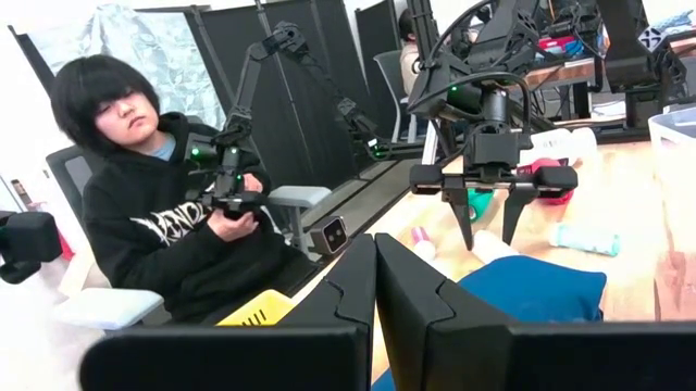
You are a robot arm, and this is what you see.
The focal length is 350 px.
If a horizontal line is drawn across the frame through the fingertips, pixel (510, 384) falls below it.
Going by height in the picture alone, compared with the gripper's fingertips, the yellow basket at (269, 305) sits lower.
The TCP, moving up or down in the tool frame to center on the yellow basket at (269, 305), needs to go 0.188 m down.
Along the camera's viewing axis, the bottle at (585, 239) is 0.405 m out.
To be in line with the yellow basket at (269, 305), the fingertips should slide 0.093 m to the left.
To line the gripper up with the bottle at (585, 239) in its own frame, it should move 0.266 m to the right and 0.136 m down.
